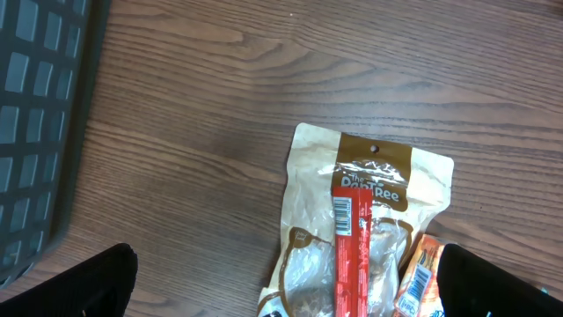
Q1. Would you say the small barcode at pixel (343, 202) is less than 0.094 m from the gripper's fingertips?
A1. no

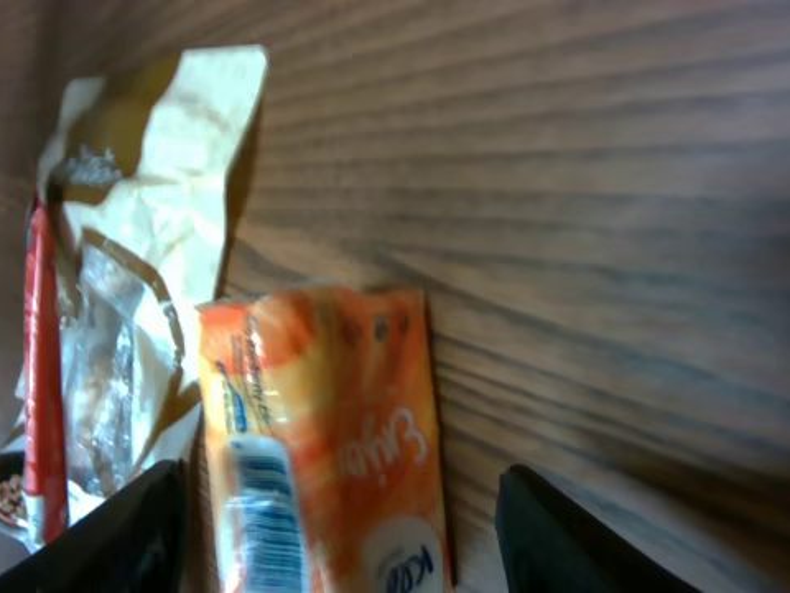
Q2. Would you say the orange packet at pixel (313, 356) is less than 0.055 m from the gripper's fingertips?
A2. yes

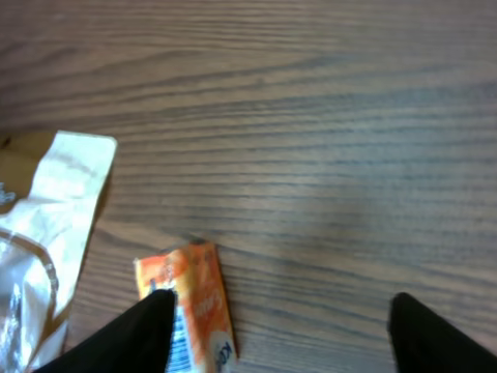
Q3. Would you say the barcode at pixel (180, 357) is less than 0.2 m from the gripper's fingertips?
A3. yes

